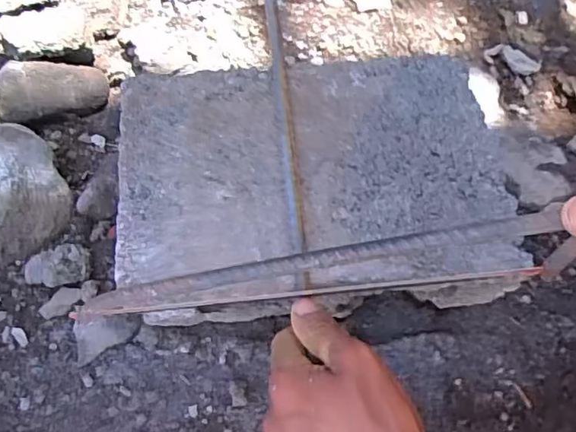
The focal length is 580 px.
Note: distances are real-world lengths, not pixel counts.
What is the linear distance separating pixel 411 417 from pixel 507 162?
34.6 cm

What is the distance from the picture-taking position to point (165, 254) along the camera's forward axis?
15.40 inches

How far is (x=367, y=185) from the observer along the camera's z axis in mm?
408

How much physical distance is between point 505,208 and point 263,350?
22.0 cm

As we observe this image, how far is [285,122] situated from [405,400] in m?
0.207

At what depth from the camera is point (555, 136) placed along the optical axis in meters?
0.595

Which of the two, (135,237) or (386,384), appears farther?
(135,237)

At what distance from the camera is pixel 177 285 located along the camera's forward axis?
0.330 meters

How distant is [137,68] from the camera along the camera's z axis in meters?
0.594

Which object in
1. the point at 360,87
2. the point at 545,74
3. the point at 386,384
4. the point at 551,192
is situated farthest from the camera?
the point at 545,74

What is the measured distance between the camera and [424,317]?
50.1 cm

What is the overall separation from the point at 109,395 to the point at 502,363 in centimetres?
32.4

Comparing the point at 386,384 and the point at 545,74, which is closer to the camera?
the point at 386,384

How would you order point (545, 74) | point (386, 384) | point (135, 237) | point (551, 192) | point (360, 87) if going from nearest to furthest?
point (386, 384) < point (135, 237) < point (360, 87) < point (551, 192) < point (545, 74)

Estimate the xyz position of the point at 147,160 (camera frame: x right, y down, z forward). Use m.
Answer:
(-0.102, -0.040, 0.418)

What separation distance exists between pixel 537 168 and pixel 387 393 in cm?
35.0

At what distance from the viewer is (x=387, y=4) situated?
62.8cm

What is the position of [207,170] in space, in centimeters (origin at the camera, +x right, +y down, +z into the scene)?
(-5.8, -3.2, 41.4)

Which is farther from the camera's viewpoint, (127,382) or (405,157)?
(127,382)

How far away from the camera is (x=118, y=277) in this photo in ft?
1.275

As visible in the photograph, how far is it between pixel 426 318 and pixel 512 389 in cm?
8.5

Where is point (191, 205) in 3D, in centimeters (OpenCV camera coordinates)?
(-6.8, -0.7, 40.3)

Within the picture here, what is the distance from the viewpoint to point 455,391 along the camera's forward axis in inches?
18.42
